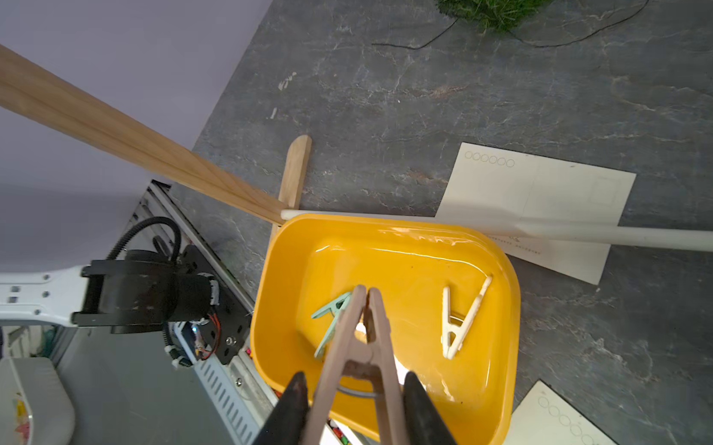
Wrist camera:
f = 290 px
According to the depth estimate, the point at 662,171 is 23.5 centimeters from the camera.
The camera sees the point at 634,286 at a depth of 22.6 centimeters.
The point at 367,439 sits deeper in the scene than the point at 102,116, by 9.2 centimeters.
